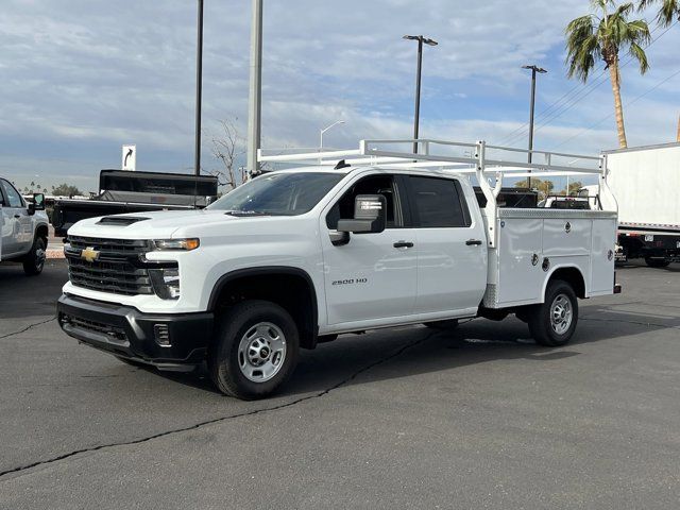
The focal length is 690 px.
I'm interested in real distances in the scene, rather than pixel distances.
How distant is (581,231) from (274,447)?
5.49 meters

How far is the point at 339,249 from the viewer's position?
20.0 feet

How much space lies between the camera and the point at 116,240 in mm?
5473

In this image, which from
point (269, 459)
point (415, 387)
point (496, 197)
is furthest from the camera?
point (496, 197)

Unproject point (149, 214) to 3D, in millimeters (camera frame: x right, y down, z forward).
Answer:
(-1694, -363, 6094)

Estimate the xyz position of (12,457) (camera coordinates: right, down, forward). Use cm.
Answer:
(-208, 129, 436)

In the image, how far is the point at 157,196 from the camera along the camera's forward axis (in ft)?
51.5

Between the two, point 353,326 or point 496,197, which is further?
point 496,197

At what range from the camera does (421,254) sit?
22.1ft

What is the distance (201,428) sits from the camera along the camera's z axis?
5.02 metres

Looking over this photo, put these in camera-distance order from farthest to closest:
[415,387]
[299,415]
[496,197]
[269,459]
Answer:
1. [496,197]
2. [415,387]
3. [299,415]
4. [269,459]

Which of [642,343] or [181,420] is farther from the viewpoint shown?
[642,343]

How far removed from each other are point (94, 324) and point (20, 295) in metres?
7.06

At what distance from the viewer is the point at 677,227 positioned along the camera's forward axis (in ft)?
65.6

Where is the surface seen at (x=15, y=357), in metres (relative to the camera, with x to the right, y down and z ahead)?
(-3.39, 1.07, 7.17)

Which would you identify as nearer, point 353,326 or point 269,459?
point 269,459

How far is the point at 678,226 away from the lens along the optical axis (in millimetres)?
19969

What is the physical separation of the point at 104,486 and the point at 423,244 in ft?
12.5

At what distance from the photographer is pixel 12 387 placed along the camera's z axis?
5.99 m

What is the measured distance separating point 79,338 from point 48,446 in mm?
1360

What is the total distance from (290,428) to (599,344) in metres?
5.14

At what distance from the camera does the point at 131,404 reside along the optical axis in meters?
5.56

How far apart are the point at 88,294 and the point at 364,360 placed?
9.88 ft
